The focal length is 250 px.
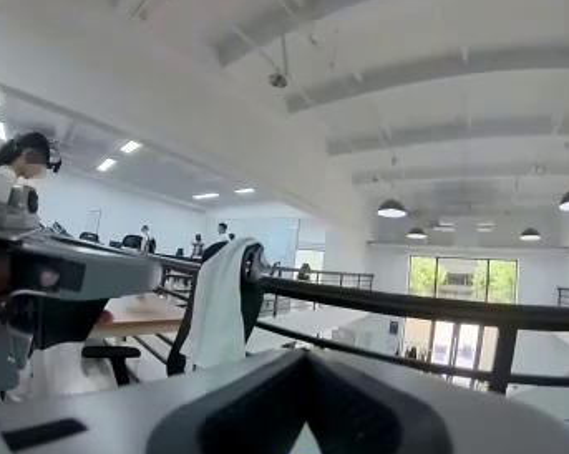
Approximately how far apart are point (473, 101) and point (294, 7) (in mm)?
2938

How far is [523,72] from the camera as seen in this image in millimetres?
2085

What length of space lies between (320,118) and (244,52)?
76.29 inches

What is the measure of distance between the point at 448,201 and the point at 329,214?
10.368ft

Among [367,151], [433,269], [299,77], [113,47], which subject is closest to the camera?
[113,47]

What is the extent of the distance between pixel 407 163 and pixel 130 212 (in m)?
6.373

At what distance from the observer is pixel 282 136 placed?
429.8 cm

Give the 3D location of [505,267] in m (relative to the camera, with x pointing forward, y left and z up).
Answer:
(4.636, -5.264, -0.984)

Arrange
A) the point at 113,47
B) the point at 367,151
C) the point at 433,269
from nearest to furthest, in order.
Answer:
1. the point at 113,47
2. the point at 367,151
3. the point at 433,269

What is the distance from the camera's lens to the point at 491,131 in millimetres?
3240

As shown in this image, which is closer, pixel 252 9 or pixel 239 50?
pixel 252 9

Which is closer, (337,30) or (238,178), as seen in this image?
(337,30)

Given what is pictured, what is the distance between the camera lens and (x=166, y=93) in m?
2.745

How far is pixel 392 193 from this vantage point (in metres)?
5.947

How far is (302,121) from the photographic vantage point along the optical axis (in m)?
4.408

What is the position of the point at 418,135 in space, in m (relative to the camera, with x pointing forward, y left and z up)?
(3.999, -2.405, 1.698)

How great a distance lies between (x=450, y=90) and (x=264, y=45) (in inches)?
104.02

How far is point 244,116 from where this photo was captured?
3.656m

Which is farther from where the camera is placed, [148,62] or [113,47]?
[148,62]

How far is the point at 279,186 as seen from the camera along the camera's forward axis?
13.988 feet

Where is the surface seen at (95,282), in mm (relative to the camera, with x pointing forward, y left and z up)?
(138, 118, -34)

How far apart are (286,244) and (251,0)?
4.600 m

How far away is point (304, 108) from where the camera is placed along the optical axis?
12.776 ft
